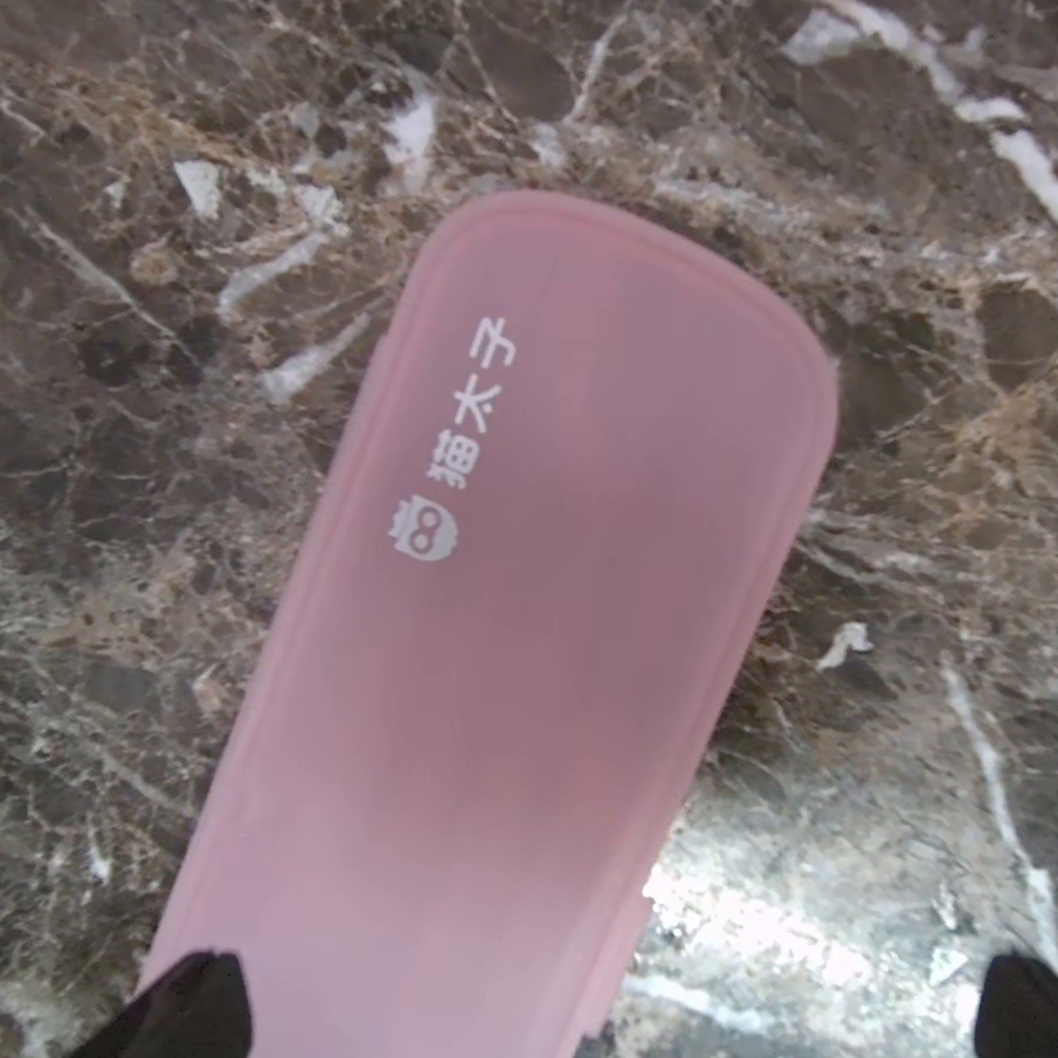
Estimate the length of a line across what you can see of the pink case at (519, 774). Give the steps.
Actual size ~ 7.3 cm
Edges: (255, 671), (668, 833)
Apparent size = sqrt((668 - 255)**2 + (833 - 671)**2) = 444 px
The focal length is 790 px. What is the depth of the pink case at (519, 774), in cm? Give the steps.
Distance from the camera = focal length * actual size / apparent size = 790 * 7.3 / 444 = 13.0 cm
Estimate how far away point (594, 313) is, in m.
0.125
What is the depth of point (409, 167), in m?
0.142
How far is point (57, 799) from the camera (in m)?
0.153
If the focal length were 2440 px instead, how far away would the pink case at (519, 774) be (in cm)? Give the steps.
Distance from the camera = focal length * actual size / apparent size = 2440 * 7.3 / 444 = 40.1 cm
